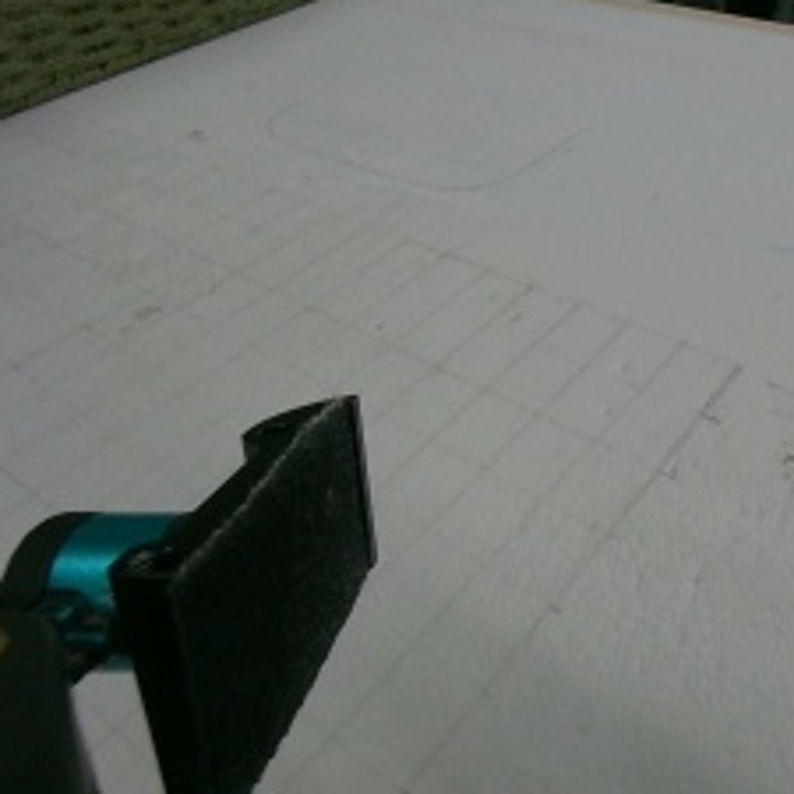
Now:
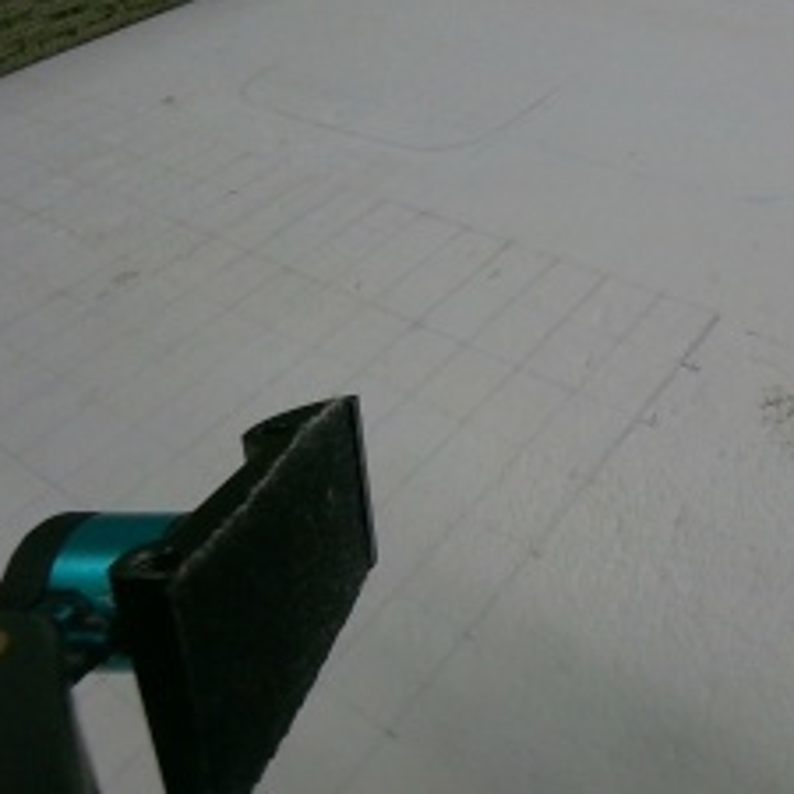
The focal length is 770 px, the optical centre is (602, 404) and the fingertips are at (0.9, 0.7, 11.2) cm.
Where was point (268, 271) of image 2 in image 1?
[290, 309]
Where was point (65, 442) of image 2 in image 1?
[84, 480]
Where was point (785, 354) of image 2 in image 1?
out of view
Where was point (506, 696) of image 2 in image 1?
[524, 758]
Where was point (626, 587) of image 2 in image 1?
[646, 646]
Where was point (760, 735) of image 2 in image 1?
out of view
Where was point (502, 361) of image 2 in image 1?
[522, 408]
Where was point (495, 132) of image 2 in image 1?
[518, 173]
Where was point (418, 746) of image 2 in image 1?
out of view
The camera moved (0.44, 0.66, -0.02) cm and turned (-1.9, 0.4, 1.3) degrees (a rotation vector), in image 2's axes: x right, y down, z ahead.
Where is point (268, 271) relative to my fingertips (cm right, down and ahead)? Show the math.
Match in image 1: (290, 309)
Lens distortion: small
Corrected for the turn = (290, 309) rotated by (1.9, -0.4, -1.3) degrees = (280, 290)
Disparity in y = 290 - 271 = 19 px
Pixels from centre = 290 - 404 = -114 px
Depth = (focal length * move down - pixels from centre * move ahead) / disparity = (770 * 0.66 - (-114) * (-0.02)) / 19 = (508.2 - 2.28) / 19 = 505.92 / 19 = 26.6 cm
Right of the camera = (x - centre x) * depth / focal length = (268 - 602) * 26.6 / 770 = -11.5 cm
Down from the camera = (y - centre y) * depth / focal length = (271 - 404) * 26.6 / 770 = -4.6 cm
From the fingertips = (right, down, depth) - fingertips = (-11.5, -4.6, 26.6) - (0.9, 0.7, 11.2) = (-12.4, -5.3, 15.4) cm
Between the fingers? no
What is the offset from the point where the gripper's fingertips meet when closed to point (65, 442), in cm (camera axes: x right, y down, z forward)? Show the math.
Match in image 1: (84, 480)
Lens distortion: small
Corrected for the turn = (84, 480) rotated by (1.9, -0.4, -1.3) degrees = (79, 466)
Disparity in y = 466 - 442 = 24 px
Pixels from centre = 466 - 404 = 62 px
Depth = (focal length * move down - pixels from centre * move ahead) / disparity = (770 * 0.66 - 62 * (-0.02)) / 24 = (508.2 - (-1.24)) / 24 = 509.44 / 24 = 21.2 cm
Right of the camera ~ -15.0 cm
Down from the camera ~ 1.1 cm
From the fingertips = (right, down, depth) - fingertips = (-15.0, 1.1, 21.2) - (0.9, 0.7, 11.2) = (-15.9, 0.4, 10.0) cm
Between the fingers? no
